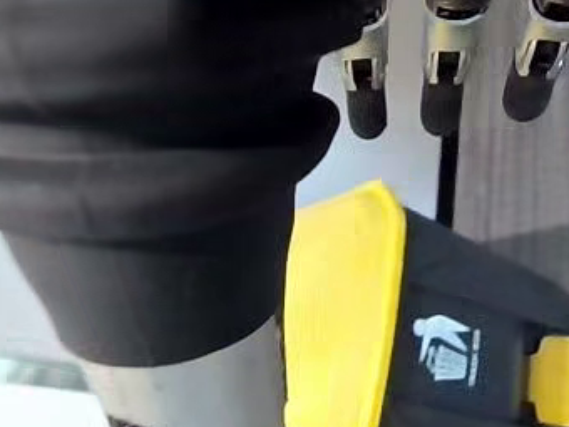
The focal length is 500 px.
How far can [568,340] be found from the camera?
0.606 meters

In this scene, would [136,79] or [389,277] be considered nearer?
[136,79]

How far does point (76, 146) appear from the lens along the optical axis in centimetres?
5.0

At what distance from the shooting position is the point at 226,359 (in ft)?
0.209

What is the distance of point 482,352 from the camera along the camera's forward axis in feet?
1.792

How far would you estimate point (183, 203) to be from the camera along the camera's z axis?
0.171ft

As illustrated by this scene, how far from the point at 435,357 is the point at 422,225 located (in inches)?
5.64

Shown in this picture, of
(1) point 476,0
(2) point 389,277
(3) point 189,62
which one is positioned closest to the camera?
(3) point 189,62

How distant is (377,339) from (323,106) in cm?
40.8

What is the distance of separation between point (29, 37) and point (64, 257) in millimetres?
22

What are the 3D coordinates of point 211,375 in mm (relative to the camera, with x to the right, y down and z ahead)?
(-9, 20, 64)

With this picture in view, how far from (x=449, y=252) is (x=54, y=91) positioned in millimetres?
558

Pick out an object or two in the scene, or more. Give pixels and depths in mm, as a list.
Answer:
- trash can [417,359]: 490 mm

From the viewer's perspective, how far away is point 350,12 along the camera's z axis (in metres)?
0.058

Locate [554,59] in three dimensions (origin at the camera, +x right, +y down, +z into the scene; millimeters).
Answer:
(80, -46, 140)

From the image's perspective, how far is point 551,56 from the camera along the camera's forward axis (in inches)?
5.41

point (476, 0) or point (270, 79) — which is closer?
point (270, 79)

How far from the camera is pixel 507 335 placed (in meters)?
0.579
